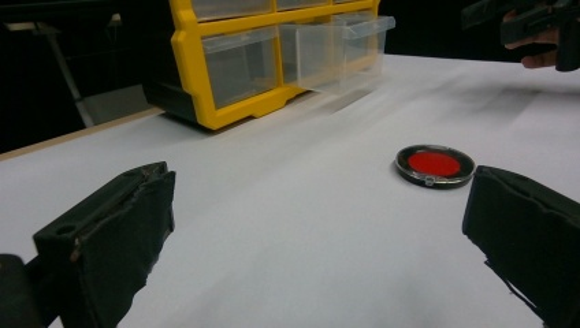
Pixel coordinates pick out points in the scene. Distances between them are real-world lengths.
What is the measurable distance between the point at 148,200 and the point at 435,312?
0.465ft

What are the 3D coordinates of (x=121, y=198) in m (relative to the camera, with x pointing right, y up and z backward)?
(-0.040, -0.008, -0.070)

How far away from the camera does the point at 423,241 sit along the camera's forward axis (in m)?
0.18

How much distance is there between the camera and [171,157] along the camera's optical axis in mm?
305

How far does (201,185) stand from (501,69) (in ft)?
1.80

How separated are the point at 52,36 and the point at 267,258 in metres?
1.63

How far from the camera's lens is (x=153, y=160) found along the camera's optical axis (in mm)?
302

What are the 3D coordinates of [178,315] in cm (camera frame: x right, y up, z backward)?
(-5.6, -7.8, -15.1)

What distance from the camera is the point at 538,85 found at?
0.42 m

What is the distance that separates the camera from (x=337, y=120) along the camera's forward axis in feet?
1.18

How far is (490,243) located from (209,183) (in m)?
0.21

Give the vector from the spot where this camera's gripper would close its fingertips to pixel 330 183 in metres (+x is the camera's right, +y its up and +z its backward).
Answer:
(0.024, -0.010, -0.132)

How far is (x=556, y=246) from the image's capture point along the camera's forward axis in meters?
0.07

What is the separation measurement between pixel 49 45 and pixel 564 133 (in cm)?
172.3

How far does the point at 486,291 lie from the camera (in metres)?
0.15

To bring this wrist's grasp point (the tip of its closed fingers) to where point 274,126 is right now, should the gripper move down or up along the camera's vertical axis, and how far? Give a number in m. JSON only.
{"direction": "up", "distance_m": 0.052}

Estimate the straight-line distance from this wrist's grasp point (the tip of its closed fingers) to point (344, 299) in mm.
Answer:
77

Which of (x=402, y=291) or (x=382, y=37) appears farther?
(x=382, y=37)

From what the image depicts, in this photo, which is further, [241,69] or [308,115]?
[308,115]

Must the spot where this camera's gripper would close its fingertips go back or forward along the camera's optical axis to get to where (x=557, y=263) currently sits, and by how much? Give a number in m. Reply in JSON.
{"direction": "back", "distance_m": 0.047}

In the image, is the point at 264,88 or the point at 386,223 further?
the point at 264,88

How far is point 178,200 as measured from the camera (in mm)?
239

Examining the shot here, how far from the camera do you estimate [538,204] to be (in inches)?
2.71

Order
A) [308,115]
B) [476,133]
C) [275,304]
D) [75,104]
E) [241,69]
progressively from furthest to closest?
[75,104], [308,115], [241,69], [476,133], [275,304]

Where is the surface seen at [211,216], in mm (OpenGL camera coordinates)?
(-57, -39, -219)

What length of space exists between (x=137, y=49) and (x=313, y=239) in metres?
0.33

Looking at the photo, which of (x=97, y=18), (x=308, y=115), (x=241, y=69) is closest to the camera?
(x=241, y=69)
